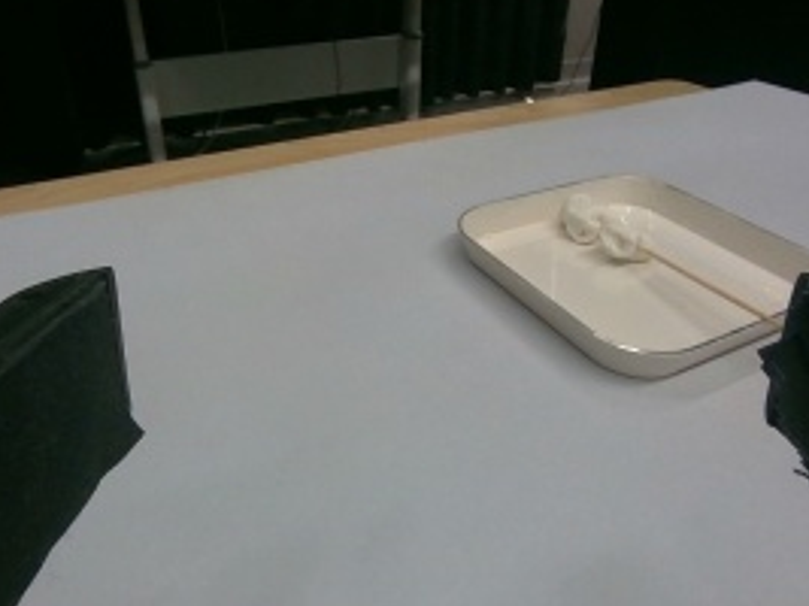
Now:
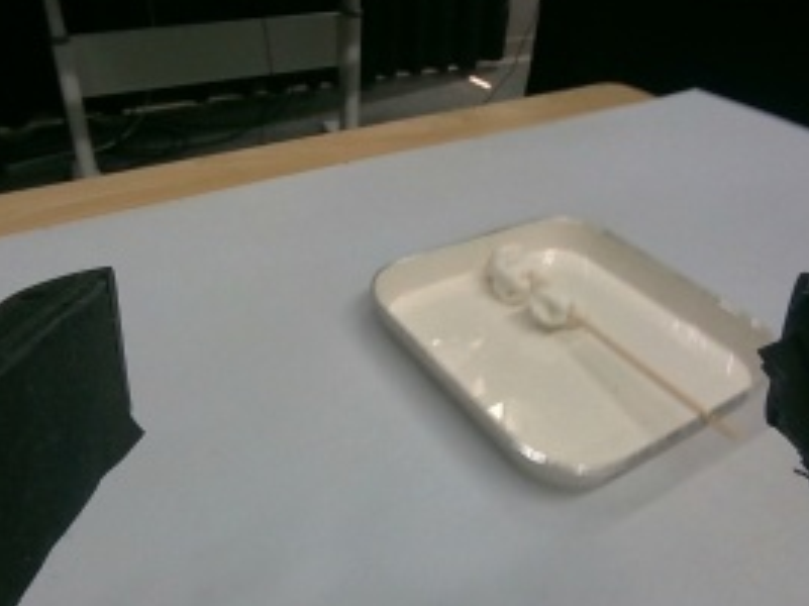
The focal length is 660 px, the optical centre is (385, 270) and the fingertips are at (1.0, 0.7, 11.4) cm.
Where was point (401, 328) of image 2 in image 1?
[488, 253]
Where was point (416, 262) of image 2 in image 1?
[497, 208]
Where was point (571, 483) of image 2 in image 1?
[645, 373]
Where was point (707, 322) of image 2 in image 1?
[766, 256]
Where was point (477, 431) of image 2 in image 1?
[558, 337]
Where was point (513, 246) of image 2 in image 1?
[584, 196]
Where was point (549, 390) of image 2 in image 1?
[622, 308]
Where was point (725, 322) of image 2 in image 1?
[783, 254]
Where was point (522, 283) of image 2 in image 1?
[593, 223]
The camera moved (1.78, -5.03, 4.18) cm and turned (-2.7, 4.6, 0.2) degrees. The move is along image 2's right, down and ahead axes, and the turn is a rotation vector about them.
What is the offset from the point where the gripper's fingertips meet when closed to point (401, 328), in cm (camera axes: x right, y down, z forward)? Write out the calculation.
Match in image 1: (488, 253)
Lens distortion: small
Corrected for the turn = (488, 253) rotated by (2.7, -4.6, -0.2) degrees = (434, 222)
Shift in y = 222 − 328 = -106 px
Pixels from centre = 222 − 270 = -48 px
Depth = (focal length × move down − pixels from centre × move ahead) / shift = (660 × (-5.03) − (-48) × 4.18) / (-106) = (-3319.8 − (-200.64)) / (-106) = -3119.16 / (-106) = 29.4 cm
Right of the camera = (x − centre x) × depth / focal length = (401 − 385) × 29.4 / 660 = 0.7 cm
Down from the camera = (y − centre y) × depth / focal length = (328 − 270) × 29.4 / 660 = 2.6 cm
Offset = (right, down, depth) − fingertips = (0.7, 2.6, 29.4) − (1.0, 0.7, 11.4) = (-0.3, 1.9, 18.0) cm
Between the fingers? no
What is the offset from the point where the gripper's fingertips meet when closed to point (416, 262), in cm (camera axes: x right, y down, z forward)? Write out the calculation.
Match in image 1: (497, 208)
Lens distortion: small
Corrected for the turn = (497, 208) rotated by (2.7, -4.6, -0.2) degrees = (443, 177)
Shift in y = 177 − 262 = -85 px
Pixels from centre = 177 − 270 = -93 px
Depth = (focal length × move down − pixels from centre × move ahead) / shift = (660 × (-5.03) − (-93) × 4.18) / (-85) = (-3319.8 − (-388.74)) / (-85) = -2931.06 / (-85) = 34.5 cm
Right of the camera = (x − centre x) × depth / focal length = (416 − 385) × 34.5 / 660 = 1.6 cm
Down from the camera = (y − centre y) × depth / focal length = (262 − 270) × 34.5 / 660 = -0.4 cm
Offset = (right, down, depth) − fingertips = (1.6, -0.4, 34.5) − (1.0, 0.7, 11.4) = (0.6, -1.1, 23.1) cm
Between the fingers? no
